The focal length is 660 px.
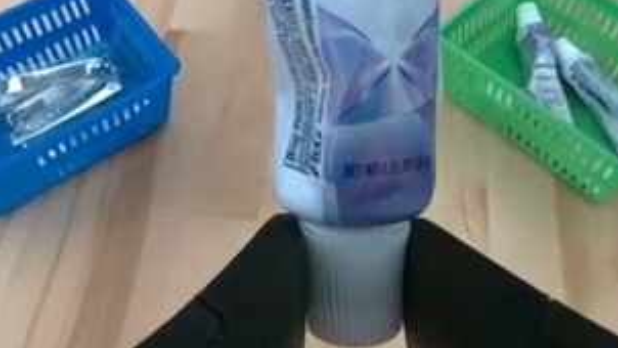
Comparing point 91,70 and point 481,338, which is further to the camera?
point 91,70

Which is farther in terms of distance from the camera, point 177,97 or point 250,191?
point 177,97

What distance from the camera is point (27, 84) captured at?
433mm

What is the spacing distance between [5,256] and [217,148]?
143mm

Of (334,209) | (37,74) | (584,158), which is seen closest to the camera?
(334,209)

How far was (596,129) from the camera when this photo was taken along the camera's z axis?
0.438 meters

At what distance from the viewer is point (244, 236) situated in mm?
399

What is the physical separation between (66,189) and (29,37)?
11.0 centimetres

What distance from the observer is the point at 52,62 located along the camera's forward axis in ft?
1.491

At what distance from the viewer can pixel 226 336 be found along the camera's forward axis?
0.223 ft

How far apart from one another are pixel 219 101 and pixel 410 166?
1.222 ft

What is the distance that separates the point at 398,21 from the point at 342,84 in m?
0.011

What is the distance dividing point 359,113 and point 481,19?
0.386m

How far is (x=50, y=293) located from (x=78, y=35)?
18.5 cm

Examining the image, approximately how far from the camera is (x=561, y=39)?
46.2 centimetres

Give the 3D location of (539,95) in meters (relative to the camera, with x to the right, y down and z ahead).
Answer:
(0.151, -0.052, 0.435)

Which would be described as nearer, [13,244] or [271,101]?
[13,244]

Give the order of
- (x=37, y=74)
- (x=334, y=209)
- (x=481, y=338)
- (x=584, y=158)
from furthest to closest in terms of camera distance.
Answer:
(x=37, y=74), (x=584, y=158), (x=334, y=209), (x=481, y=338)

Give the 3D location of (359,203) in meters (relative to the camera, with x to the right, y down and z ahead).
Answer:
(0.007, 0.004, 0.092)

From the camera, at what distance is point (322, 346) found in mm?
363

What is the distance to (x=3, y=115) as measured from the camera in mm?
433

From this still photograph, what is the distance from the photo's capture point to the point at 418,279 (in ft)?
0.296

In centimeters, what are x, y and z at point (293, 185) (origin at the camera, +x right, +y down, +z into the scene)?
(-0.2, 0.1, 9.4)
